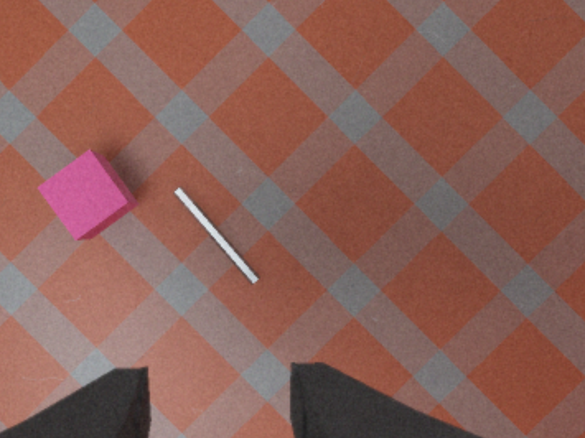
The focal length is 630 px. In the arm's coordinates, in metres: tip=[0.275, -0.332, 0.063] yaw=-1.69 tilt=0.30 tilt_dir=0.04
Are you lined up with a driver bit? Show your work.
Driver bit: at (216, 234)
Spot straight below the gripper: (232, 316)
Error right in the picture ≈ -0.006 m
Error up in the picture ≈ 0.036 m
Picture right, in the arm's axes = (cos(yaw), sin(yaw)) = (cos(-1.69), sin(-1.69)) = (-0.119, -0.993)
Picture up, in the arm's axes = (-sin(yaw), cos(yaw)) = (0.993, -0.119)
Move = error right × picture right + error up × picture up = -0.006 × (-0.119, -0.993) + 0.036 × (0.993, -0.119) = (0.036, 0.002) m
New position = tip + move = (0.275, -0.332) + (0.036, 0.002) = (0.311, -0.330) m
Length of the move = √(0.036² + 0.002²) = 0.036 m
Lined up (within 0.02 m)? 0.036 ≥ 0.02, so no
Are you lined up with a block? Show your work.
Block: at (88, 196)
Spot straight below the gripper: (232, 316)
Error right in the picture ≈ -0.057 m
Error up in the picture ≈ 0.054 m
Picture right, in the arm's axes = (cos(yaw), sin(yaw)) = (cos(-1.69), sin(-1.69)) = (-0.119, -0.993)
Picture up, in the arm's axes = (-sin(yaw), cos(yaw)) = (0.993, -0.119)
Move = error right × picture right + error up × picture up = -0.057 × (-0.119, -0.993) + 0.054 × (0.993, -0.119) = (0.060, 0.050) m
New position = tip + move = (0.275, -0.332) + (0.060, 0.050) = (0.335, -0.282) m
Length of the move = √(0.060² + 0.050²) = 0.078 m
Lined up (within 0.02 m)? 0.078 ≥ 0.02, so no
